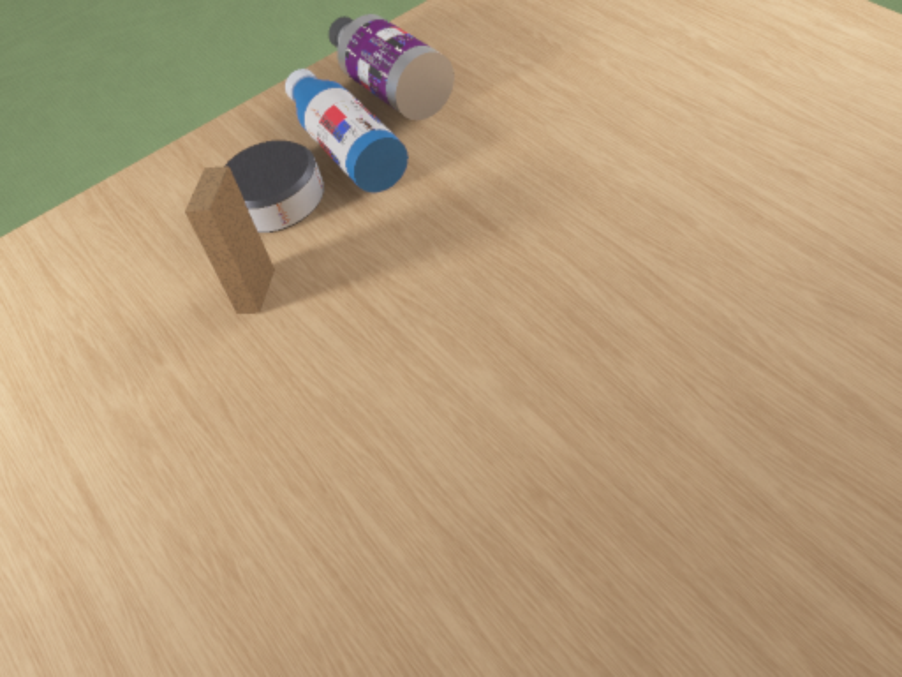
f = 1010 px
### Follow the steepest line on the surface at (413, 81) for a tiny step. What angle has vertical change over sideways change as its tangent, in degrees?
90°

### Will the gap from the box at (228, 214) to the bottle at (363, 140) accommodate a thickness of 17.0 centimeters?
no

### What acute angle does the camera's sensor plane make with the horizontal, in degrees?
43°

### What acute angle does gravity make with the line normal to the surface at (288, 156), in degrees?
0°

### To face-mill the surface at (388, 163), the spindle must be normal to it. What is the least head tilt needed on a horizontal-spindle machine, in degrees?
0°

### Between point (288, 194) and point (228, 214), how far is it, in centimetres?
9.7 centimeters

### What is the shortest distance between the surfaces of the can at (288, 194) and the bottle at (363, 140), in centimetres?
1.3 centimeters

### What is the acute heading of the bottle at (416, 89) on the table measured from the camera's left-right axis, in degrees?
53°

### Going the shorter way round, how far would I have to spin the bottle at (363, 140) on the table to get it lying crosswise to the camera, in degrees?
59°

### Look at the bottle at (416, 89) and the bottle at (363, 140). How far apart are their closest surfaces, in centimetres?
1.8 centimeters

